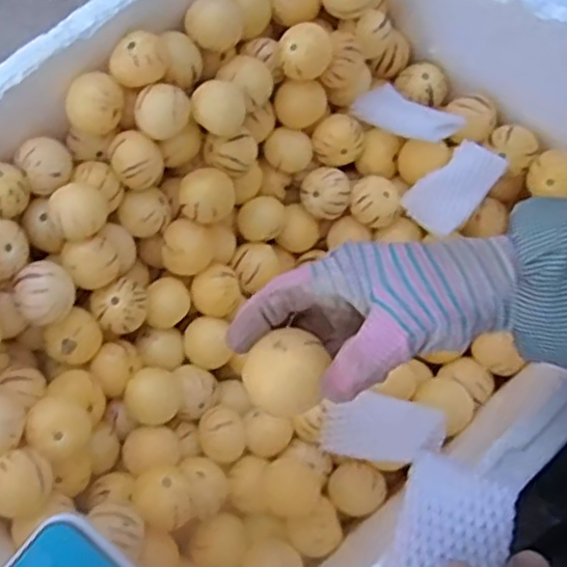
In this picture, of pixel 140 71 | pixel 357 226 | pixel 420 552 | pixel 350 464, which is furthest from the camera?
pixel 357 226

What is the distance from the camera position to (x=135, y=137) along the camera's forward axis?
583 mm

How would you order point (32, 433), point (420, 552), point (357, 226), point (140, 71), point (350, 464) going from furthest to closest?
point (357, 226), point (350, 464), point (140, 71), point (32, 433), point (420, 552)

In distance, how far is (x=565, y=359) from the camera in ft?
1.299

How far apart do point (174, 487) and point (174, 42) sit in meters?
0.348

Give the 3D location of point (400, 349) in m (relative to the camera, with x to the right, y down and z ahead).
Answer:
(0.055, 0.031, 0.369)

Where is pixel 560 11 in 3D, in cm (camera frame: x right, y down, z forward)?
(20.7, -20.6, 58.4)

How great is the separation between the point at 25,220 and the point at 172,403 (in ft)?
0.619

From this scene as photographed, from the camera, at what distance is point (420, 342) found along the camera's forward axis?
36.9cm

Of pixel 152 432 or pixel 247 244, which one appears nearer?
pixel 152 432

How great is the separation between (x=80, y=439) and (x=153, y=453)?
7.7 centimetres

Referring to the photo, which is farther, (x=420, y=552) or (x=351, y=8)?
(x=351, y=8)

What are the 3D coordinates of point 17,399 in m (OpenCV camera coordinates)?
(-0.193, 0.084, 0.523)

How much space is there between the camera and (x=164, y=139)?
598 millimetres

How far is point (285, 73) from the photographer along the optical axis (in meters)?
0.636

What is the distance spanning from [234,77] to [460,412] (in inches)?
13.18

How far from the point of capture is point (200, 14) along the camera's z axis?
1.976ft

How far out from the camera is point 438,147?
2.254ft

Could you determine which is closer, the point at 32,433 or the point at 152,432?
the point at 32,433

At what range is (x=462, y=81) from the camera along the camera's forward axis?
0.714 m

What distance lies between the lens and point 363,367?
37.1cm

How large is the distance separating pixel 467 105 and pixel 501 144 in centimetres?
4.5

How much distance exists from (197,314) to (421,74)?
306 millimetres
